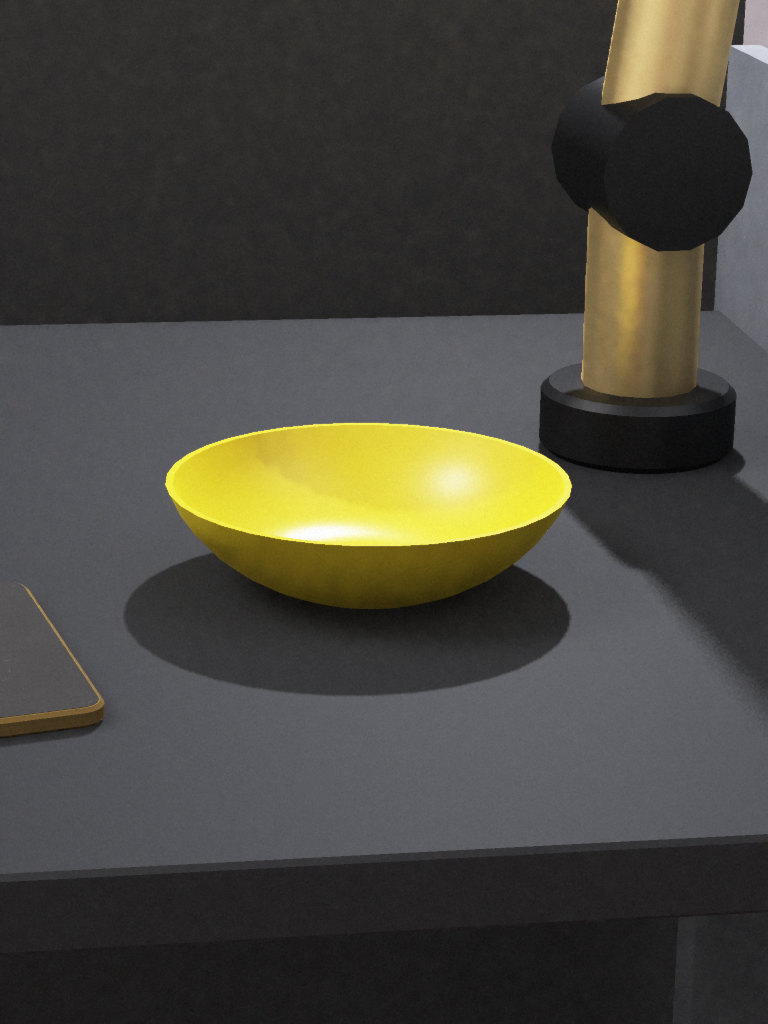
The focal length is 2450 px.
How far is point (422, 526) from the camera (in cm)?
112.4
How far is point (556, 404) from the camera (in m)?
1.24
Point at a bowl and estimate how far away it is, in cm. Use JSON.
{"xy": [368, 506], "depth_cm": 113.5}
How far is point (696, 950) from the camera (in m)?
1.67
